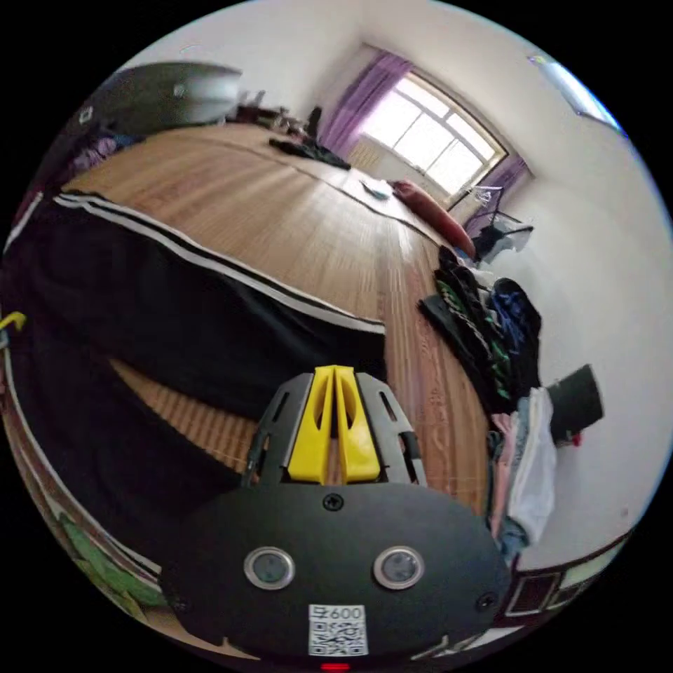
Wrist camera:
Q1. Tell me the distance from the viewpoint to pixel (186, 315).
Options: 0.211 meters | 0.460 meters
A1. 0.211 meters

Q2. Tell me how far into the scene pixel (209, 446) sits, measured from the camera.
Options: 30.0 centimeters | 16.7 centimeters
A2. 16.7 centimeters

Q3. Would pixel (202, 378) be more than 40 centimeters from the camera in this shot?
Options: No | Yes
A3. No

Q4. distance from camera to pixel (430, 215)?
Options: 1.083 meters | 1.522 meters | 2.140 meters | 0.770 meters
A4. 1.083 meters

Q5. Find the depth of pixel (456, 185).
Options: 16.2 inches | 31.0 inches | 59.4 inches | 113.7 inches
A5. 113.7 inches

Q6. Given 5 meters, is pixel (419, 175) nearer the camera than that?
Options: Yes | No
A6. Yes

